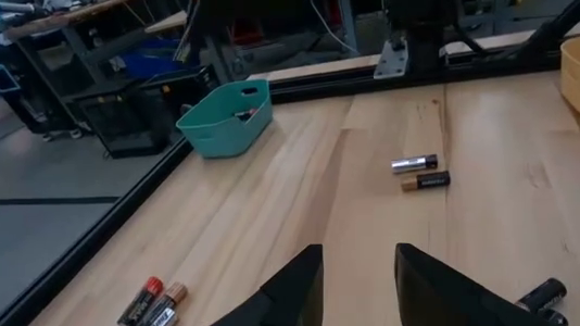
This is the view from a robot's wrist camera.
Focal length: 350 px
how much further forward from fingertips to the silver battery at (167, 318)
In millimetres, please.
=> 143 millimetres
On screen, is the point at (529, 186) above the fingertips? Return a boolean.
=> true
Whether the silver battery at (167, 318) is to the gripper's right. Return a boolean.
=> false
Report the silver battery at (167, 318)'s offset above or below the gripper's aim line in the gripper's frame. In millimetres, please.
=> 138 millimetres down
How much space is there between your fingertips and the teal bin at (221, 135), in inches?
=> 16.6 inches
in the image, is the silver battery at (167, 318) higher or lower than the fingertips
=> lower
